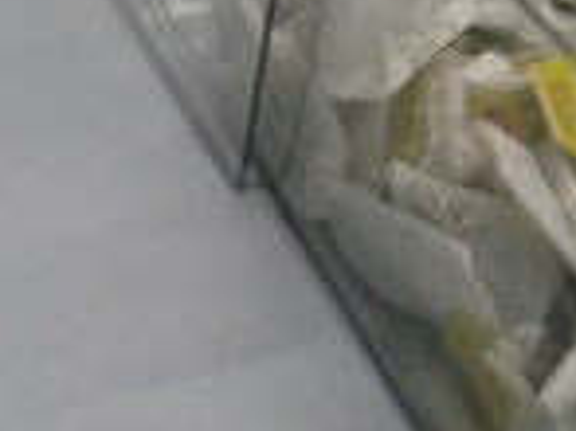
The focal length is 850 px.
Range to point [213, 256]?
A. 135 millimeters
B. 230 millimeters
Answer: B. 230 millimeters
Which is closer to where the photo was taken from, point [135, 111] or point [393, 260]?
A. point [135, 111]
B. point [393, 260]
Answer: B. point [393, 260]
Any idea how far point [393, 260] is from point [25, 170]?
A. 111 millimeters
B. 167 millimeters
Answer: A. 111 millimeters
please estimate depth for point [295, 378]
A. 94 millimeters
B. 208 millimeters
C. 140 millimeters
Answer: B. 208 millimeters
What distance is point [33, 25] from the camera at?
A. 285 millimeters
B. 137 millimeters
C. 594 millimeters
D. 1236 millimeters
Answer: A. 285 millimeters
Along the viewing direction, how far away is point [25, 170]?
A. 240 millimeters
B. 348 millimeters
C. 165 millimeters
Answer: A. 240 millimeters
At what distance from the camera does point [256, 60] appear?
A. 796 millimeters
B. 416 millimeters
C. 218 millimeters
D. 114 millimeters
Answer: C. 218 millimeters
